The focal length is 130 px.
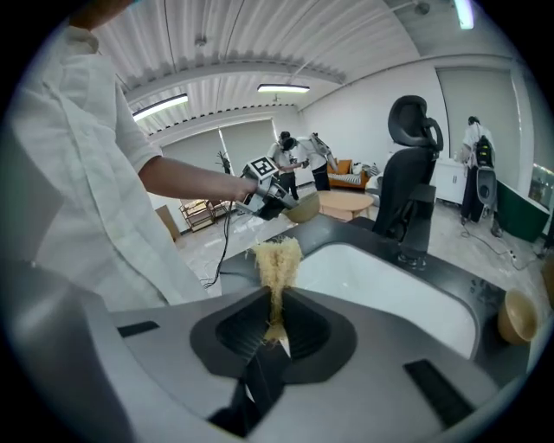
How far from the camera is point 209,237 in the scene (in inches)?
104.09

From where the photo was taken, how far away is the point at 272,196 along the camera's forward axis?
355mm

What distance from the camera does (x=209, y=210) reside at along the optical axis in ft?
10.880

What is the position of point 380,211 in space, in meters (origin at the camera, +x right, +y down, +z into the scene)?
(0.351, -0.039, 0.386)

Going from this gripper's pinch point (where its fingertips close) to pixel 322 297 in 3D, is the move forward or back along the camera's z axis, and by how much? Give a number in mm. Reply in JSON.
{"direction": "back", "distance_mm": 24}

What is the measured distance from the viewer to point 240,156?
11.344 feet

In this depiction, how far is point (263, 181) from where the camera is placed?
13.13 inches

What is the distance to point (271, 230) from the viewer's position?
229.7 centimetres

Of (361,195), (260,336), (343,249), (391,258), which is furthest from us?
(361,195)

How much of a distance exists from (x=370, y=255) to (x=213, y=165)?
395.6 cm

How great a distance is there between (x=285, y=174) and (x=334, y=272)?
96.43 inches

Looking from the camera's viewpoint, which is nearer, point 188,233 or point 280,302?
point 280,302

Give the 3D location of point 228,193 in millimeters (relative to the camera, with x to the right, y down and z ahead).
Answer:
(-128, -74, 312)

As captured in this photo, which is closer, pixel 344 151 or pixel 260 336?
pixel 260 336

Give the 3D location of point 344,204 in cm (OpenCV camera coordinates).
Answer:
(73.5, -20.2, 136.3)

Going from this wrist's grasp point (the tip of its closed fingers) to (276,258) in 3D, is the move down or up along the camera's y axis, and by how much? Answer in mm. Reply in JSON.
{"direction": "up", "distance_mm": 22}

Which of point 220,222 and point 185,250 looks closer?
point 185,250

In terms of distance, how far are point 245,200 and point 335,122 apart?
4.103 metres

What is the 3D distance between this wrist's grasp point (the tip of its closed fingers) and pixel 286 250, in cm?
3.2

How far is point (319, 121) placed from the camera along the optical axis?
10.826 ft

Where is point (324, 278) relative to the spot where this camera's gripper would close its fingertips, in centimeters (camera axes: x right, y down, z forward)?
(12.1, 8.8, 20.1)

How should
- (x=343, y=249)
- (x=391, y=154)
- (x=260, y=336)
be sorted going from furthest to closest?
1. (x=391, y=154)
2. (x=343, y=249)
3. (x=260, y=336)

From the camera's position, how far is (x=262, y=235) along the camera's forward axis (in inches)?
87.14

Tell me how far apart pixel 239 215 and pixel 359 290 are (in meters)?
3.494

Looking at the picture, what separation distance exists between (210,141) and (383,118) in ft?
14.003

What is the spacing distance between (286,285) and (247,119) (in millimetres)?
4427

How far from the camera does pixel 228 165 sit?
121.28 inches
